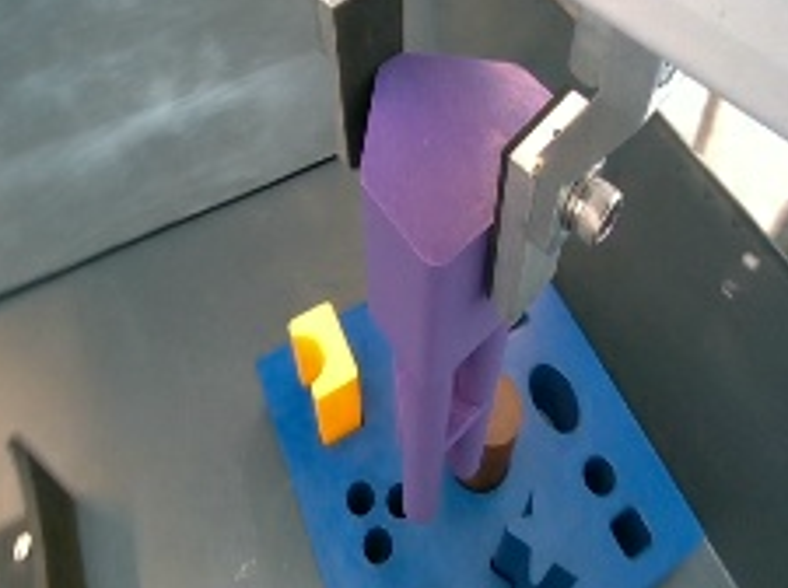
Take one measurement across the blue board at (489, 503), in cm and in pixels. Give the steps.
Physical span: about 23.5 cm
Endpoints: (316, 559), (653, 451)
Span in the image = sqrt((653 - 316)^2 + (559 - 451)^2) = 354 px
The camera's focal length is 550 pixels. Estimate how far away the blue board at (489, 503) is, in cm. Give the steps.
Distance from the camera = focal length * physical span / span in the image = 550 * 23.5 / 354 = 36.5 cm
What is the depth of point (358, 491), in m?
0.374
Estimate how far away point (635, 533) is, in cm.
37.0
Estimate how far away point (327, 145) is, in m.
0.563
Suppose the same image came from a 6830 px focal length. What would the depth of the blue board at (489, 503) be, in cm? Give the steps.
Distance from the camera = focal length * physical span / span in the image = 6830 * 23.5 / 354 = 453.4 cm
